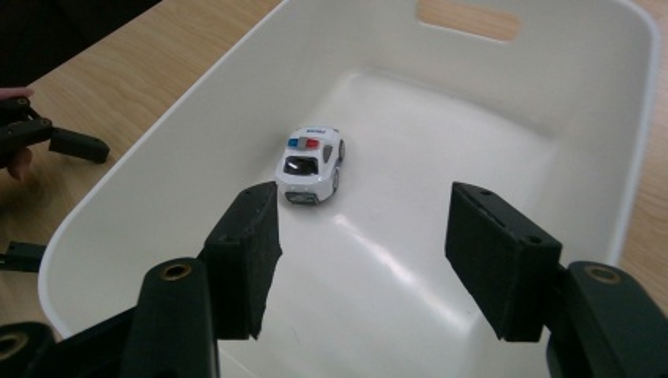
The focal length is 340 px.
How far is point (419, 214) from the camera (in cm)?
23.2
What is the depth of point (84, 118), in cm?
33.6
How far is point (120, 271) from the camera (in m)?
0.176
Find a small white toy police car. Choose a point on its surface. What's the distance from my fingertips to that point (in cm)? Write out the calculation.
Where the fingertips would meet: pixel (360, 208), depth ~ 11.2 cm
Small white toy police car: pixel (308, 169), depth ~ 22.7 cm
Ahead = object depth - fingertip depth = 22.7 - 11.2 = 11.5 cm
Right of the fingertips ~ -2.6 cm
Down from the fingertips ~ -1.9 cm
Total distance = sqrt(ahead**2 + right**2 + down**2) = sqrt(11.5**2 + (-2.6)**2 + (-1.9)**2) = 11.9 cm
